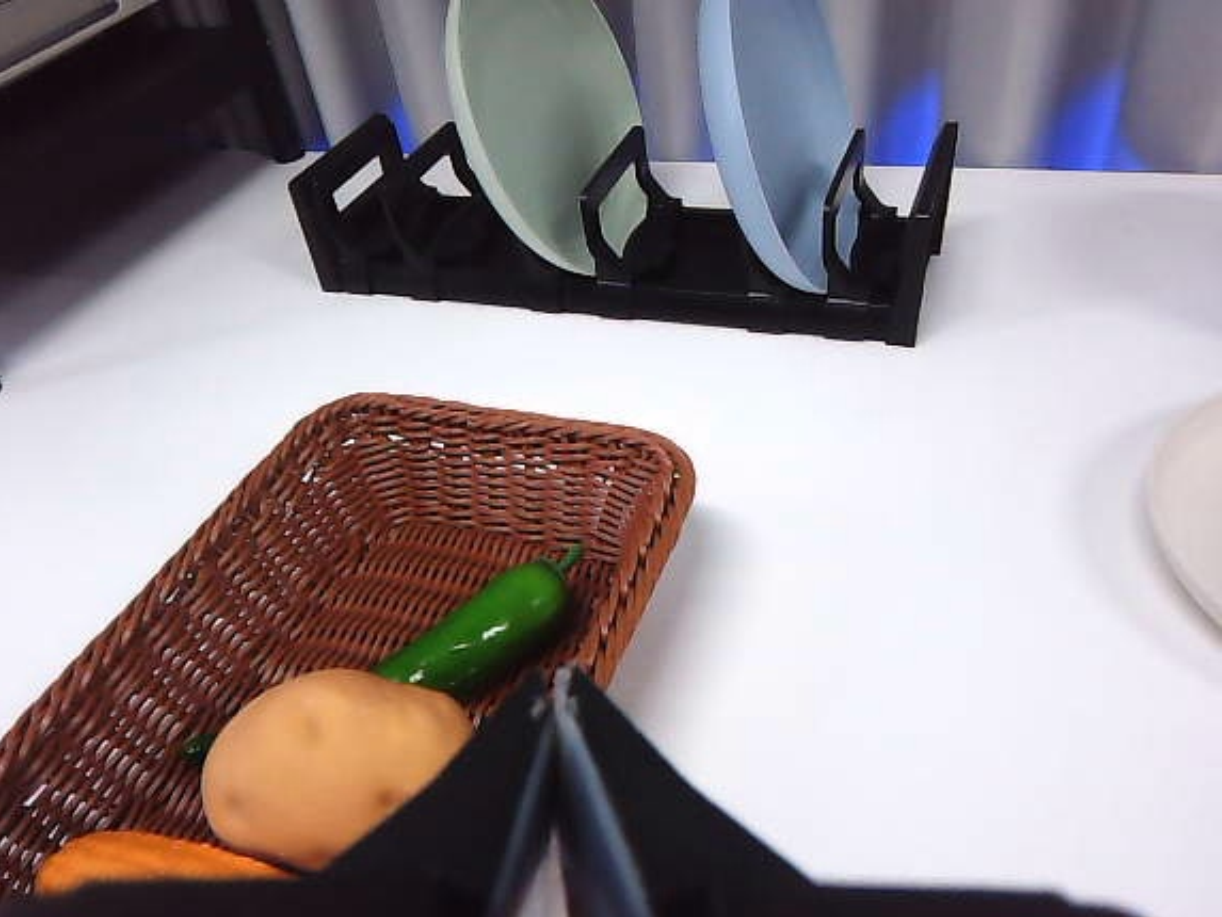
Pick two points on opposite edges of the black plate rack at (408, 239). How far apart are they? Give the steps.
Real size: about 11.5 cm
Opposite edges: (621, 316), (624, 139)
Apparent size = sqrt((624 - 621)^2 + (316 - 139)^2) = 177 px
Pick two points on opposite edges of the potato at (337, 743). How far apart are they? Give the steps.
Real size: about 7.6 cm
Opposite edges: (222, 837), (411, 684)
Apparent size = sqrt((411 - 222)^2 + (837 - 684)^2) = 243 px
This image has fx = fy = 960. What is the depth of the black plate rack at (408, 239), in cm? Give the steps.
Distance from the camera = focal length * real size / apparent size = 960 * 11.5 / 177 = 62.4 cm
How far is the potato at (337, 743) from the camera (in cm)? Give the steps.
Distance from the camera = focal length * real size / apparent size = 960 * 7.6 / 243 = 30.0 cm
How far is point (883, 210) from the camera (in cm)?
60.3
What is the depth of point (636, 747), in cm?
10.4
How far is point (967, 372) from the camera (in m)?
0.527
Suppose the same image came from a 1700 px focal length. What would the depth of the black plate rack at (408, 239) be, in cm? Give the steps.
Distance from the camera = focal length * real size / apparent size = 1700 * 11.5 / 177 = 110.5 cm
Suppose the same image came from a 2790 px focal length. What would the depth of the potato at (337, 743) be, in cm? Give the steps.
Distance from the camera = focal length * real size / apparent size = 2790 * 7.6 / 243 = 87.3 cm
